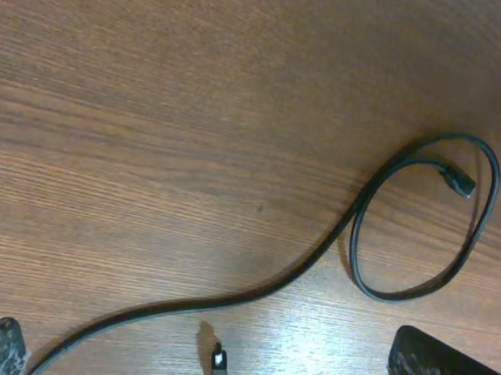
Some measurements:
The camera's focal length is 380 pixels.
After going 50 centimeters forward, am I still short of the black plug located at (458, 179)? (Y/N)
N
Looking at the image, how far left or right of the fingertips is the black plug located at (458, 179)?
Right by 20.6 centimeters
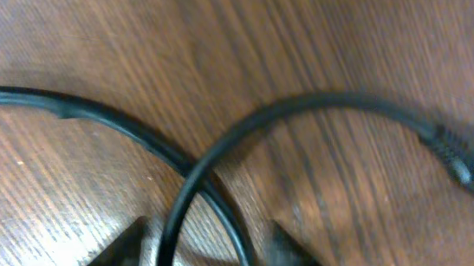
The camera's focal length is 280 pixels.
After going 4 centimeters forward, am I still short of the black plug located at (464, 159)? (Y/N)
N
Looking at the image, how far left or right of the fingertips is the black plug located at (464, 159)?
Right by 9.8 centimeters
